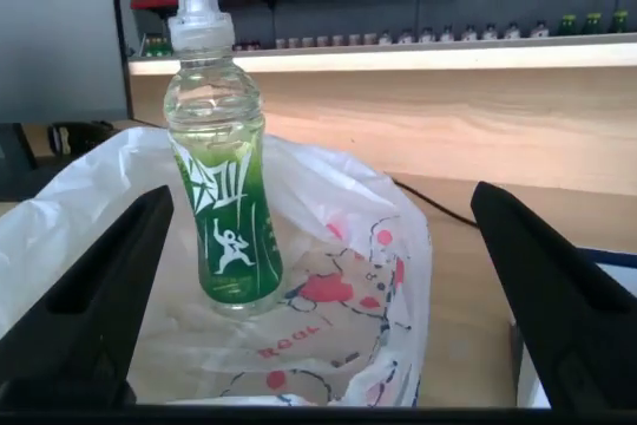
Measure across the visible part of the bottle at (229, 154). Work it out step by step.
Physical size ≈ 4.6 cm
Endpoints: (179, 166), (261, 148)
Apparent size = √((261 - 179)² + (166 - 148)²) = 84 px
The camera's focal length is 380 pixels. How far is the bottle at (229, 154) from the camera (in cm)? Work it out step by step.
Depth = focal length × physical size / apparent size = 380 × 4.6 / 84 = 20.8 cm
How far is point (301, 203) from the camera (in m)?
0.32
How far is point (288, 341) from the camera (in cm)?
29.6
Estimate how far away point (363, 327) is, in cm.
30.2
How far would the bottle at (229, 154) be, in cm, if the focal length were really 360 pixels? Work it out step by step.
Depth = focal length × physical size / apparent size = 360 × 4.6 / 84 = 19.7 cm
